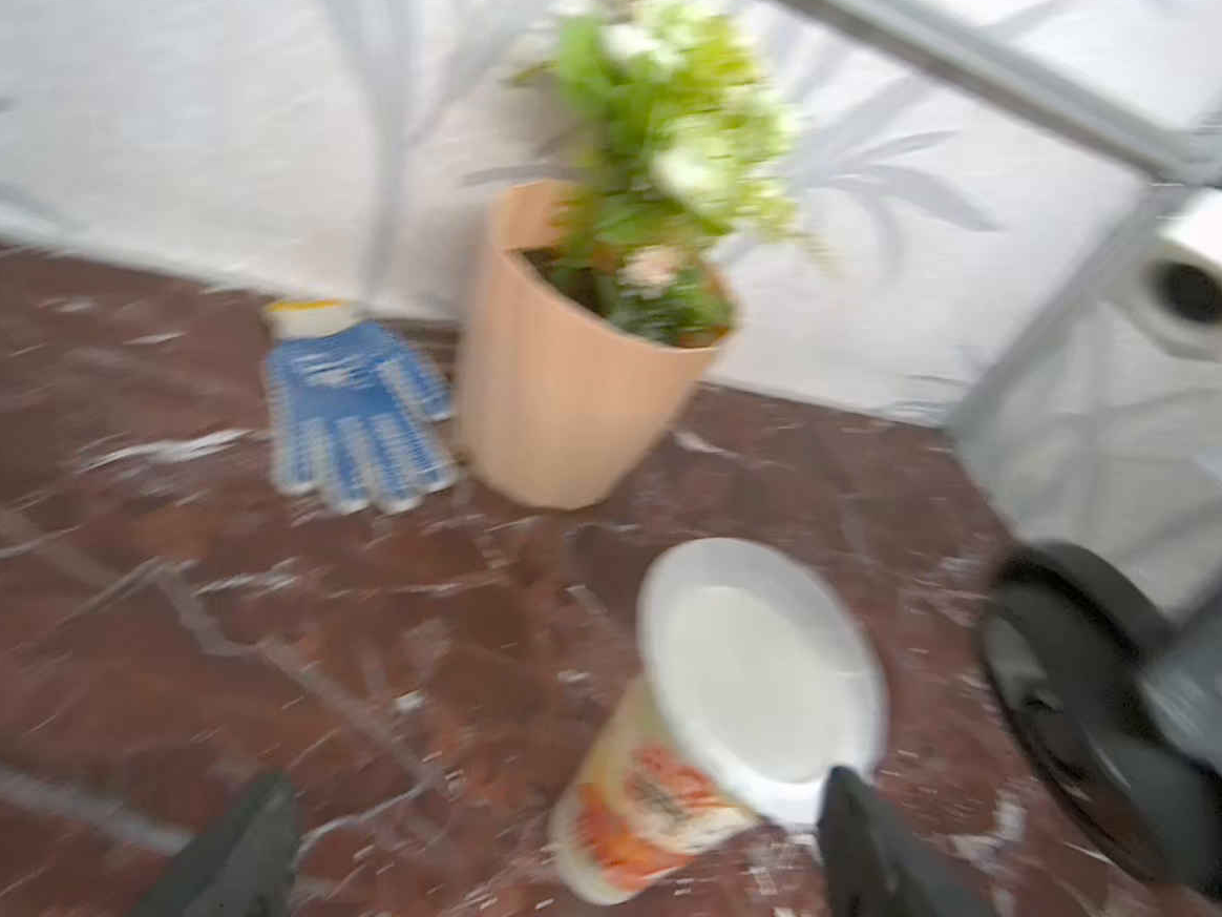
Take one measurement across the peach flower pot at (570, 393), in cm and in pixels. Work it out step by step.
Actual span: about 17.1 cm
Edges: (473, 285), (645, 452)
Apparent span = sqrt((645 - 473)^2 + (452 - 285)^2) = 240 px
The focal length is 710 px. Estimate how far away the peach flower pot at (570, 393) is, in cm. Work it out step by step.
Depth = focal length * actual span / apparent span = 710 * 17.1 / 240 = 50.6 cm
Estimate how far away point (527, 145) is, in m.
0.643
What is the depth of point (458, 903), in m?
0.356
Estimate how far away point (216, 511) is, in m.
0.460
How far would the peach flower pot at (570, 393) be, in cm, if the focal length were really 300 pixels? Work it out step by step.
Depth = focal length * actual span / apparent span = 300 * 17.1 / 240 = 21.4 cm
